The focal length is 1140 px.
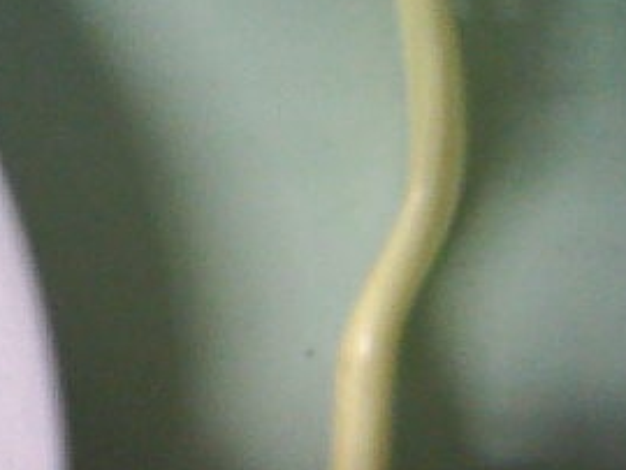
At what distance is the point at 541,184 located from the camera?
0.413ft

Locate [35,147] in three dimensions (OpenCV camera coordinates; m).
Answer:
(-0.033, -0.010, 0.137)

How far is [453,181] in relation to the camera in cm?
12.6

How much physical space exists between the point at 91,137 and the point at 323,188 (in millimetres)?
28

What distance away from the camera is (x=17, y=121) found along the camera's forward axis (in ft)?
0.452

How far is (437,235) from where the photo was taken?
12.6cm

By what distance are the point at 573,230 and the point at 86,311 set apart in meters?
0.057

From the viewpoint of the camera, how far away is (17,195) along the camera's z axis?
0.137m

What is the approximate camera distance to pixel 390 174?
5.08 inches

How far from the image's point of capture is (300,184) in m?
0.131

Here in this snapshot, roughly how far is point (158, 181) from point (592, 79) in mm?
51

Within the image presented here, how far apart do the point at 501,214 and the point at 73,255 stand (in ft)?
0.164

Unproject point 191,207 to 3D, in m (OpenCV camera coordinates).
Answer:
(-0.014, -0.003, 0.133)

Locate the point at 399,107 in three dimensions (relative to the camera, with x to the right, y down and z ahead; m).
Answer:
(0.010, -0.014, 0.130)

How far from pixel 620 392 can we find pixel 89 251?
0.063m

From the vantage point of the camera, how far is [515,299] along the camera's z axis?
125 millimetres

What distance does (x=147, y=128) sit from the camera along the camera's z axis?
0.135 meters

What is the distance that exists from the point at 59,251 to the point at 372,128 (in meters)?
0.039
